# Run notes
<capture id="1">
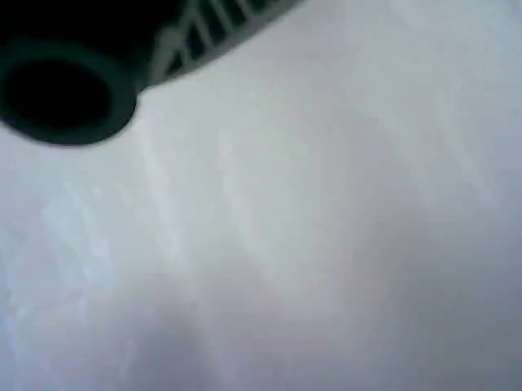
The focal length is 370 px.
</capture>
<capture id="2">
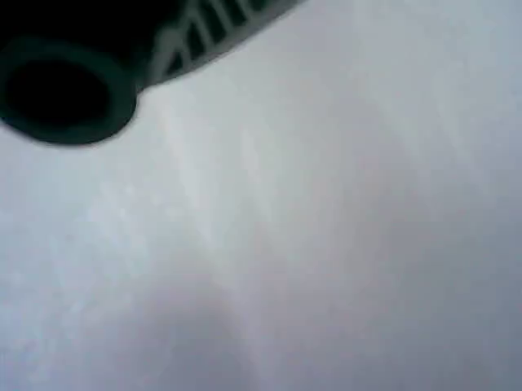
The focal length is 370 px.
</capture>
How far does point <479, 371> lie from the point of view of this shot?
240 millimeters
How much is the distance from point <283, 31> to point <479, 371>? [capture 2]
244 millimeters
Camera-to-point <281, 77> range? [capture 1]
174 millimeters
